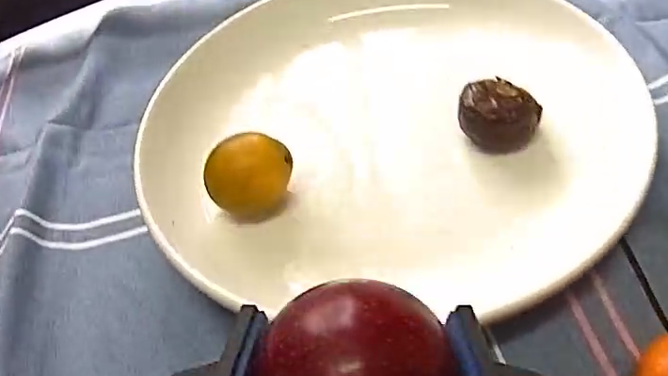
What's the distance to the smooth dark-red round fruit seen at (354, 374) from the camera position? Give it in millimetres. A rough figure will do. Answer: 90 mm
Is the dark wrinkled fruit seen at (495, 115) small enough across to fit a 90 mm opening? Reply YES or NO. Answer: YES
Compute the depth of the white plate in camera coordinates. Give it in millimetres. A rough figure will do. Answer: 337 mm
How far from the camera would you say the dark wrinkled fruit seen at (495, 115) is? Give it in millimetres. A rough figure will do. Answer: 264 mm
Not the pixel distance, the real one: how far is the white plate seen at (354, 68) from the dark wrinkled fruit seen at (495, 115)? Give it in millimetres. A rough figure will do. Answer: 105 mm
